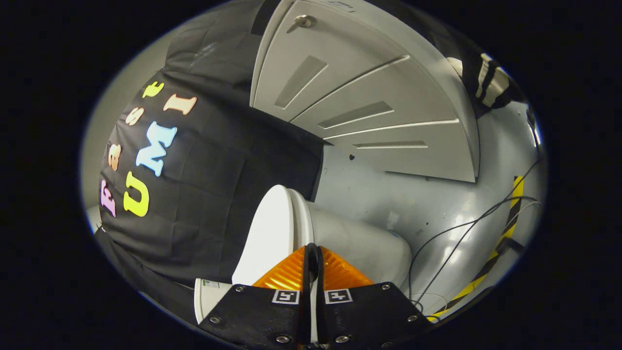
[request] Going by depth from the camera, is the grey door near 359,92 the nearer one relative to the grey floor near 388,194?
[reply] yes
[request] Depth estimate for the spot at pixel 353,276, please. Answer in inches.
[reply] 3.5 in
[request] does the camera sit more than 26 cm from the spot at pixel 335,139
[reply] yes
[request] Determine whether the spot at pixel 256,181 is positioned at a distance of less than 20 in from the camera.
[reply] no
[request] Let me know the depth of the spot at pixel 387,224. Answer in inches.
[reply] 20.6 in
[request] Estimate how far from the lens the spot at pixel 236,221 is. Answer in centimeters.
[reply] 85.7 cm
